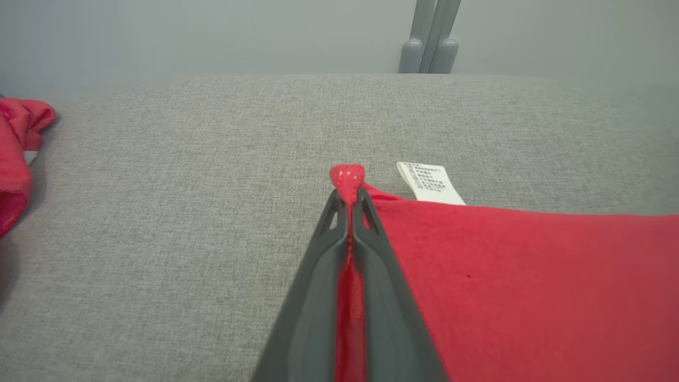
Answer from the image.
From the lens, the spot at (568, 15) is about 436 mm away.
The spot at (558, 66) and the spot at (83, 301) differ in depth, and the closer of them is the spot at (83, 301).
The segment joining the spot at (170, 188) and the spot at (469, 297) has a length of 186 mm.
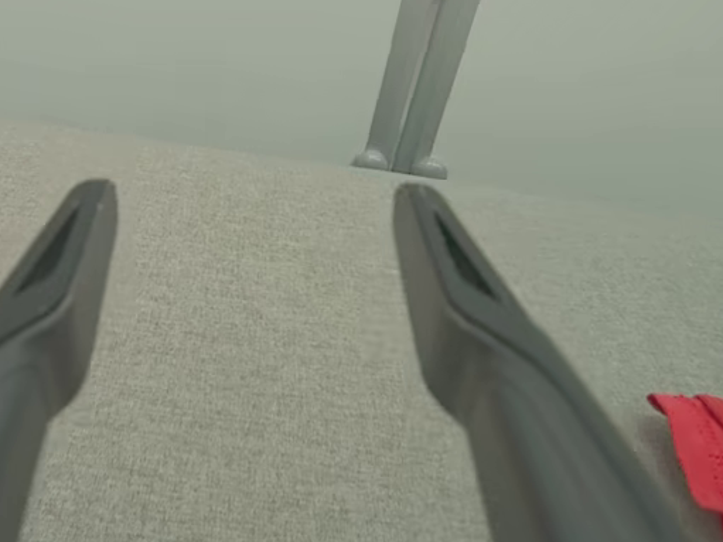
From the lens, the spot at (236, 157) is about 450 mm away.
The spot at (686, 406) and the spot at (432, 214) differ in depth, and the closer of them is the spot at (432, 214).
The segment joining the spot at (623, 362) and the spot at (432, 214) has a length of 268 mm.
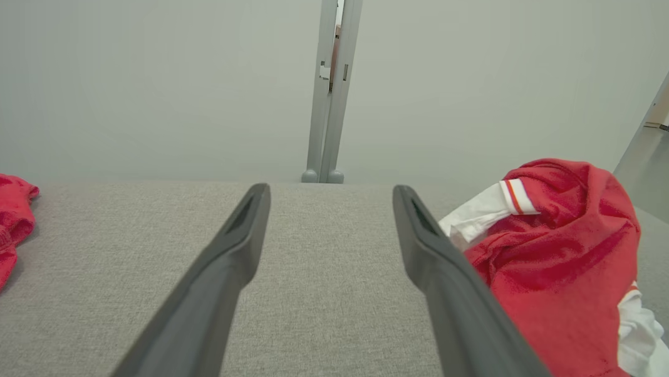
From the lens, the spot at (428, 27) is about 657 mm away.
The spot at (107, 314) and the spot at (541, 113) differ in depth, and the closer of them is the spot at (107, 314).
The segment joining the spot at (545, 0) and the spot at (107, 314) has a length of 945 mm.
